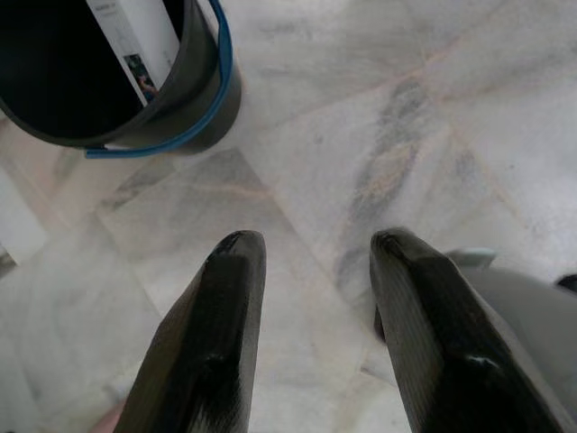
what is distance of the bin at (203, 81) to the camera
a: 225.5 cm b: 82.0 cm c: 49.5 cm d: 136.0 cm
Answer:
c: 49.5 cm
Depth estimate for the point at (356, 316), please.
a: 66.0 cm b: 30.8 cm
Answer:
a: 66.0 cm
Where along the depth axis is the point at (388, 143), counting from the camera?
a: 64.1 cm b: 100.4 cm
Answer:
a: 64.1 cm
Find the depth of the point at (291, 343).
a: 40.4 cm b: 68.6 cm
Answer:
b: 68.6 cm
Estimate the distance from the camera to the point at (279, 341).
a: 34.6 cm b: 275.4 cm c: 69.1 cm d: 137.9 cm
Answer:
c: 69.1 cm
